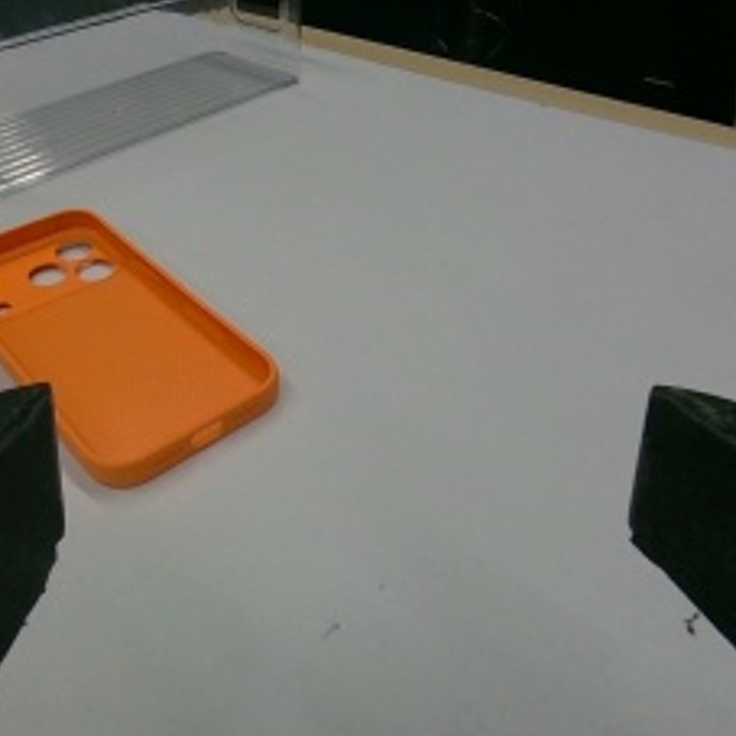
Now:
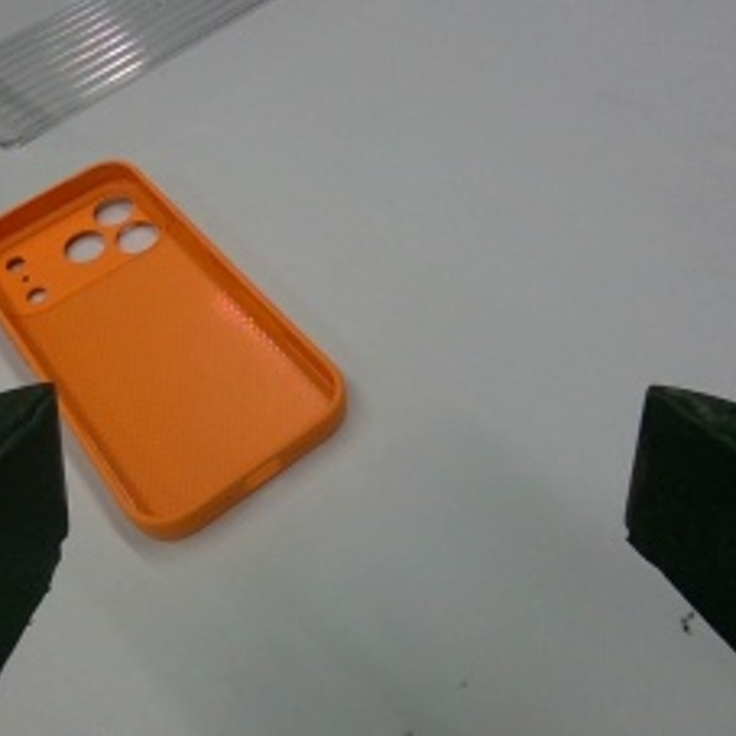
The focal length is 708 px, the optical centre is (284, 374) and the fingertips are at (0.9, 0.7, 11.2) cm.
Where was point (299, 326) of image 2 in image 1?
[239, 334]
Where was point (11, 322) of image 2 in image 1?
out of view
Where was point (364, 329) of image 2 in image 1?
[295, 336]
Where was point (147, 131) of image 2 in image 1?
[107, 197]
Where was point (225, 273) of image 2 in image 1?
[177, 294]
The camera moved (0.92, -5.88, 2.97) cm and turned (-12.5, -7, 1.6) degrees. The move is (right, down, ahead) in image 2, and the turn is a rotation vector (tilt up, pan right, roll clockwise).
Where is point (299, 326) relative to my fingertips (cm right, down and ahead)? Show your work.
In image 1: (239, 334)
Lens distortion: small
Without the rotation = (239, 334) rotated by (12.5, 7, -1.6) degrees = (323, 175)
Parallax in y = 175 - 326 = -151 px
Pixels from centre = 175 - 374 = -199 px
Depth = (focal length * move down - pixels from centre * move ahead) / parallax = (708 * (-5.88) - (-199) * 2.97) / (-151) = (-4163.04 - (-591.03)) / (-151) = -3572.01 / (-151) = 23.7 cm
Right of the camera = (x - centre x) * depth / focal length = (299 - 284) * 23.7 / 708 = 0.5 cm
Down from the camera = (y - centre y) * depth / focal length = (326 - 374) * 23.7 / 708 = -1.6 cm
From the fingertips = (right, down, depth) - fingertips = (0.5, -1.6, 23.7) - (0.9, 0.7, 11.2) = (-0.4, -2.3, 12.5) cm
Between the fingers? no
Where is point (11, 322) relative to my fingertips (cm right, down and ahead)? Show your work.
In image 1: out of view, so can't triangulate
Depth ≈ 24.6 cm
Right of the camera = (x - centre x) * depth / focal length = (11 - 284) * 24.6 / 708 = -9.5 cm
Down from the camera = (y - centre y) * depth / focal length = (322 - 374) * 24.6 / 708 = -1.8 cm
From the fingertips = (right, down, depth) - fingertips = (-9.5, -1.8, 24.6) - (0.9, 0.7, 11.2) = (-10.4, -2.5, 13.4) cm
Between the fingers? no
